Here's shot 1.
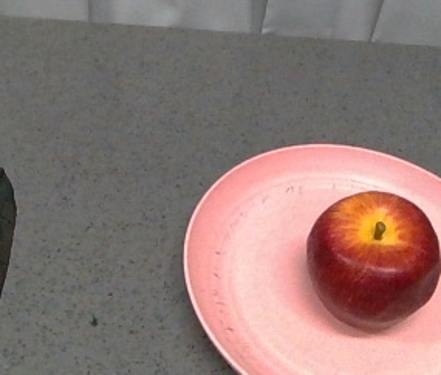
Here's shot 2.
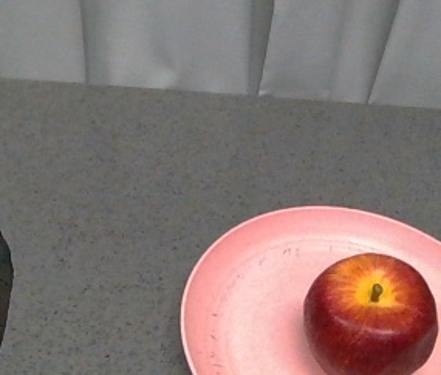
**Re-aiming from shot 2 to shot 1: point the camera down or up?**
down

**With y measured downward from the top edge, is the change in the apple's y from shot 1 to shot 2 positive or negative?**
positive

